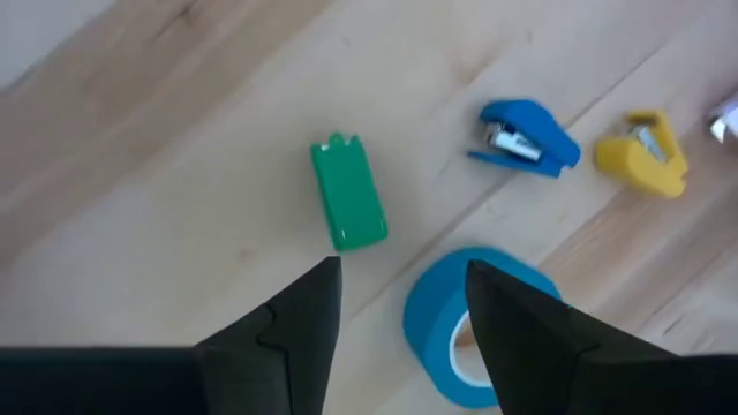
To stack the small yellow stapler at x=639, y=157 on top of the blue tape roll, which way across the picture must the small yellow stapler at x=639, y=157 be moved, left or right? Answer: Left.
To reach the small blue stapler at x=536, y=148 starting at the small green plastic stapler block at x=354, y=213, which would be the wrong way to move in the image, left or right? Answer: Left.
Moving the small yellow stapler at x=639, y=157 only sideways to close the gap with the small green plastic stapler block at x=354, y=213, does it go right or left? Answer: Left.
